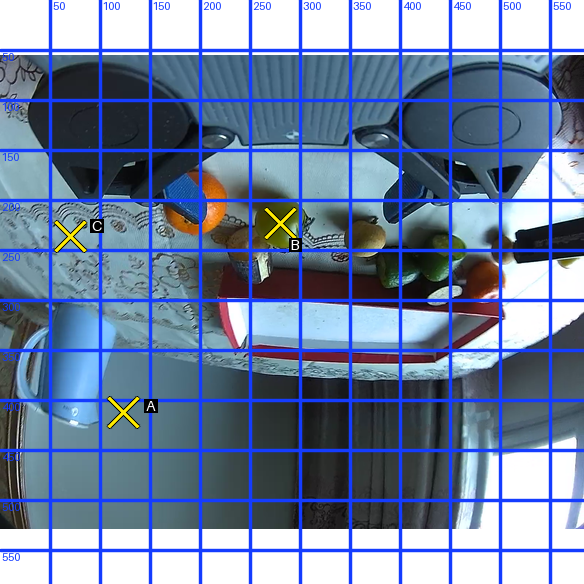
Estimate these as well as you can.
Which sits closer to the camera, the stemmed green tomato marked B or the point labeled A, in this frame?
The stemmed green tomato marked B
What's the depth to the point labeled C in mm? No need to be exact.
About 224 millimetres
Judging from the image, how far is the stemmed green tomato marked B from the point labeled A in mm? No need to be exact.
About 1155 millimetres
